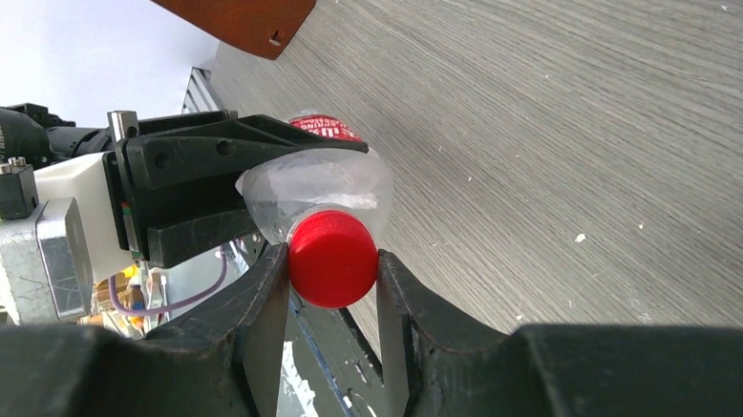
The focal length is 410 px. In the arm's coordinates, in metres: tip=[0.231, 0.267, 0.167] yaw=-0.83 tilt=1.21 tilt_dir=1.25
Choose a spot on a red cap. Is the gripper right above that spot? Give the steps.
Red cap: at (331, 246)
Spot straight below the gripper: (539, 251)
Offset right in the picture ≈ 0.015 m (measured in the arm's xy plane; from this camera angle, the point appears left of the landing spot)
Offset up in the picture ≈ 0.003 m
Picture right, in the arm's axes = (cos(yaw), sin(yaw)) = (cos(-0.83), sin(-0.83)) = (0.675, -0.738)
Picture up, in the arm's axes = (-sin(yaw), cos(yaw)) = (0.738, 0.675)
Move = offset right × picture right + offset up × picture up = 0.015 × (0.675, -0.738) + 0.003 × (0.738, 0.675) = (0.012, -0.009) m
Target = tip + move = (0.231, 0.267) + (0.012, -0.009) = (0.243, 0.258) m
Distance to move = √(0.012² + (-0.009)²) = 0.015 m
Lined up (within 0.02 m)? 0.015 < 0.02, so yes
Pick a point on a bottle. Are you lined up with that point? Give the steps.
Bottle: at (317, 193)
Spot straight below the gripper: (539, 251)
Offset right in the picture ≈ -0.032 m
Offset up in the picture ≈ 0.026 m
Picture right, in the arm's axes = (cos(yaw), sin(yaw)) = (cos(-0.83), sin(-0.83)) = (0.675, -0.738)
Picture up, in the arm's axes = (-sin(yaw), cos(yaw)) = (0.738, 0.675)
Move = offset right × picture right + offset up × picture up = -0.032 × (0.675, -0.738) + 0.026 × (0.738, 0.675) = (-0.002, 0.041) m
Target = tip + move = (0.231, 0.267) + (-0.002, 0.041) = (0.229, 0.308) m
Distance to move = √((-0.002)² + 0.041²) = 0.041 m
Lined up (within 0.02 m)? 0.041 ≥ 0.02, so no
